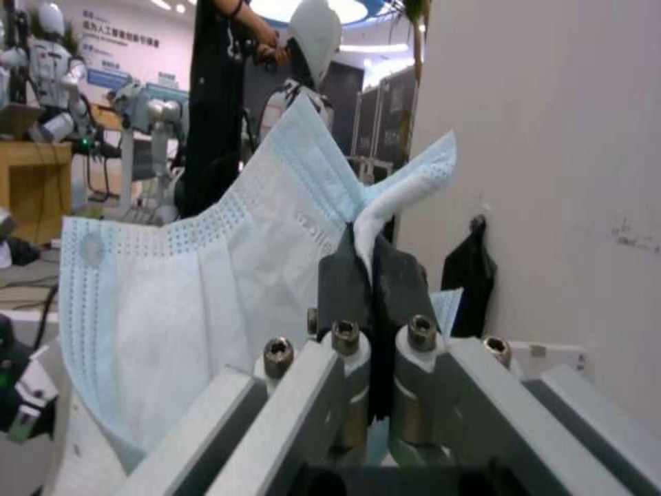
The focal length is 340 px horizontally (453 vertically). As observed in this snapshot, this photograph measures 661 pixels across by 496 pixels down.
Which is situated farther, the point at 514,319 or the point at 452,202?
the point at 452,202

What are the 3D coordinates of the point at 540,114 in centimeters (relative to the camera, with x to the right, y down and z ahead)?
(72.1, -33.9, 114.0)

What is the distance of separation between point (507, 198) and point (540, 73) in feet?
1.10

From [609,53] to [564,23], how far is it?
200 millimetres

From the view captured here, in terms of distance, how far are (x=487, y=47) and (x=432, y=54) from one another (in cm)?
48.0

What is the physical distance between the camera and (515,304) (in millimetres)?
1172

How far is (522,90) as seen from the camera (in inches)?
48.47

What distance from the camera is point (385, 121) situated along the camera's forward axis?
3527 mm

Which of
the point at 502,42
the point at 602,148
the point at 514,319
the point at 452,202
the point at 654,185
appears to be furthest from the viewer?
the point at 452,202

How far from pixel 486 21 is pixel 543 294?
942 millimetres

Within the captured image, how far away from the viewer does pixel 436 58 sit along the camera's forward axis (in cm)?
185.4

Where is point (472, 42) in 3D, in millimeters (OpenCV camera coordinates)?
(662, -709, 1547)

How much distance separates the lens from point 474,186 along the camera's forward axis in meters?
1.45

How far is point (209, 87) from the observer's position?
5.879ft

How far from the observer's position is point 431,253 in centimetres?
173.1

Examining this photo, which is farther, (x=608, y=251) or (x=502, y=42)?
(x=502, y=42)

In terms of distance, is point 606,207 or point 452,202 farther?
point 452,202

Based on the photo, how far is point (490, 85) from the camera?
140.2 cm

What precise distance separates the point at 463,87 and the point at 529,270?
0.78 m

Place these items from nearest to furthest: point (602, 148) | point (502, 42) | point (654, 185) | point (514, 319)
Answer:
point (654, 185), point (602, 148), point (514, 319), point (502, 42)

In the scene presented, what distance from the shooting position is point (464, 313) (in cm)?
130.8

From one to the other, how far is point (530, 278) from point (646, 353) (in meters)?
0.36

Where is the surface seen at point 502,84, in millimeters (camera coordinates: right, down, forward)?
(690, -487, 1335)
